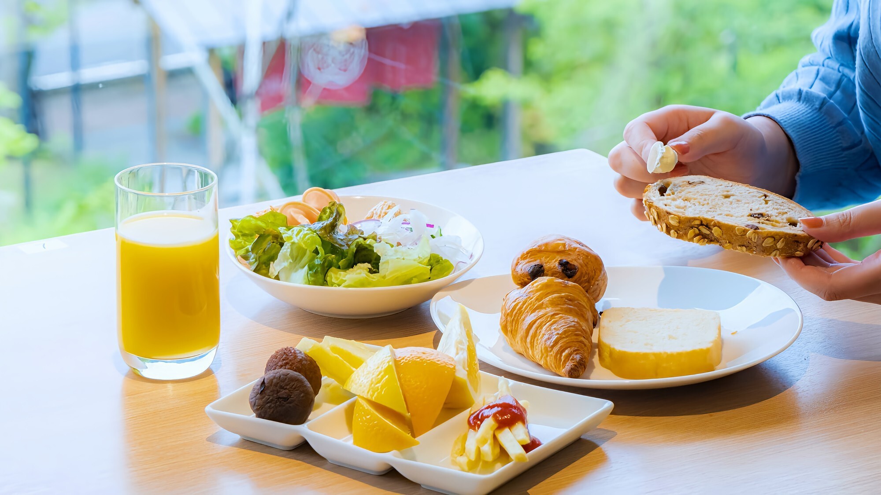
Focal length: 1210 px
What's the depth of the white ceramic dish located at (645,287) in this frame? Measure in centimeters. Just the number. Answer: 86.1
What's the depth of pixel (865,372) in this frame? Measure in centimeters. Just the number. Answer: 75.5
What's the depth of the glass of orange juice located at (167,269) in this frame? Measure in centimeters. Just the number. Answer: 71.1
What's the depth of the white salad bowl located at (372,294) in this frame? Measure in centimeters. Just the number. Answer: 78.3
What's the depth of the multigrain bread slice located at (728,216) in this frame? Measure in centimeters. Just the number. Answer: 88.8
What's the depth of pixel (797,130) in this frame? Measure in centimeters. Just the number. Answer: 104.7
